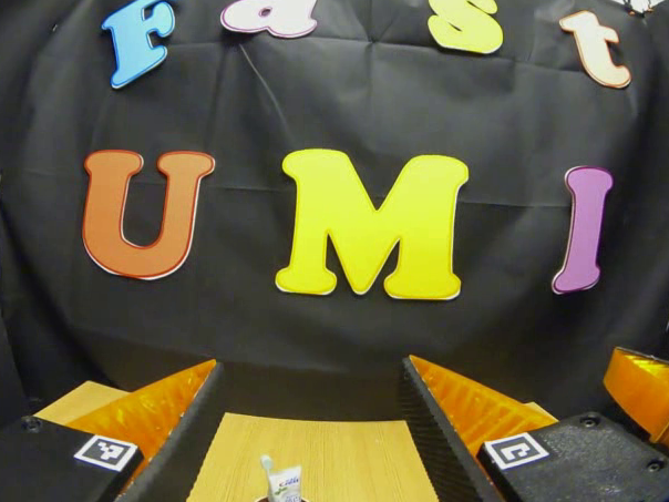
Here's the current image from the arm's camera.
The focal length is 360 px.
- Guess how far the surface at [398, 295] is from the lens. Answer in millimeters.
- Looks like 630 millimeters.
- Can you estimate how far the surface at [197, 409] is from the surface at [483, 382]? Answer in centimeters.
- Straight line: 71.6 centimeters.
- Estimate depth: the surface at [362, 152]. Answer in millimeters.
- 614 millimeters from the camera.
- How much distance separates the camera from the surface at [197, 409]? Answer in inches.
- That's 4.1 inches.
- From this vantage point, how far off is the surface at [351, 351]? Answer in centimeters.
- Close to 63.4 centimeters.
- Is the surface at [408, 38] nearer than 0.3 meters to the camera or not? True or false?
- false
